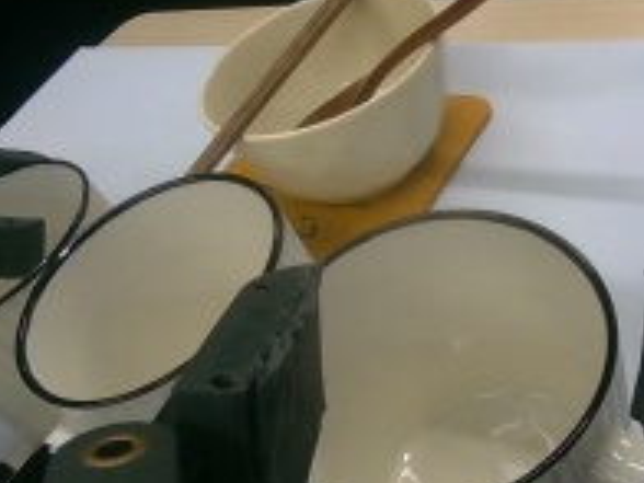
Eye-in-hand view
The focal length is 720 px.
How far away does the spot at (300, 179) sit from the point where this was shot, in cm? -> Depth: 32.2cm.
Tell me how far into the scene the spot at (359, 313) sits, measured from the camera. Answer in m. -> It's about 0.209m away.
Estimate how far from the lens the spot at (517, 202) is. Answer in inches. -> 12.6in, roughly.
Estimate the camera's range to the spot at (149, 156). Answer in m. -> About 0.475m from the camera.
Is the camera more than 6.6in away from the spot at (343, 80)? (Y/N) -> Y
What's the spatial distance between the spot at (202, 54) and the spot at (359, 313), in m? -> About 0.390m.
